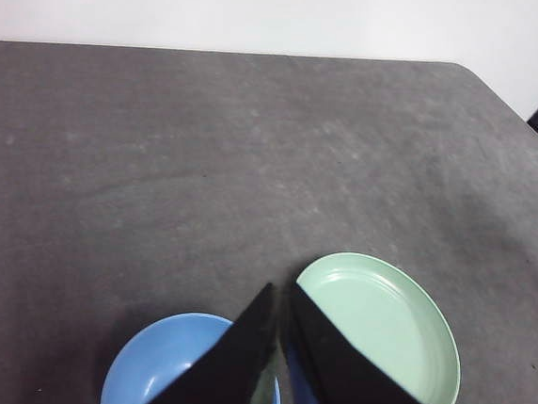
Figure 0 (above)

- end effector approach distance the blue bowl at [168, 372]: 7.7 inches
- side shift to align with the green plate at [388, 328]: right 4.7 inches
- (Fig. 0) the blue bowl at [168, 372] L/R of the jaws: left
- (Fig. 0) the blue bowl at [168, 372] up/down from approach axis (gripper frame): down 8.4 inches
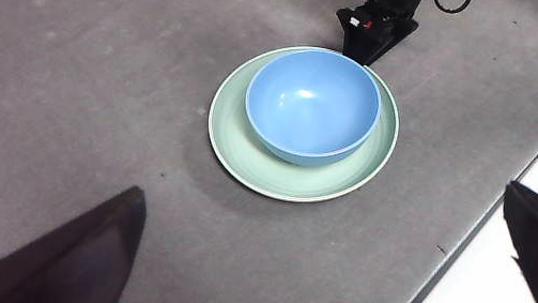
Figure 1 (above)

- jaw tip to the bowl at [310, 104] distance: 16.7 inches
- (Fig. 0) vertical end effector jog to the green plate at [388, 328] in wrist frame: down 9.6 inches
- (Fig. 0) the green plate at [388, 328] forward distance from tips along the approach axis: 11.8 inches
